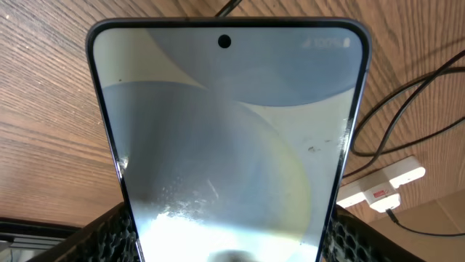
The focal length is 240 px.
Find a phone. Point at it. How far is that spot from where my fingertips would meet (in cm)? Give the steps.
Where the fingertips would meet: at (230, 215), depth ≈ 9.5 cm
Phone: at (229, 93), depth ≈ 6.6 cm
Ahead = object depth - fingertip depth = 6.6 - 9.5 = -2.9 cm
Right of the fingertips ≈ 0.0 cm
Down from the fingertips ≈ -4.4 cm
Distance = √(ahead² + right² + down²) = √((-2.9)² + 0.0² + (-4.4)²) = 5.3 cm
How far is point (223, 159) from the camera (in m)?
0.076
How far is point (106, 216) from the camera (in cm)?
7.8
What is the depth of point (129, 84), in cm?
6.7
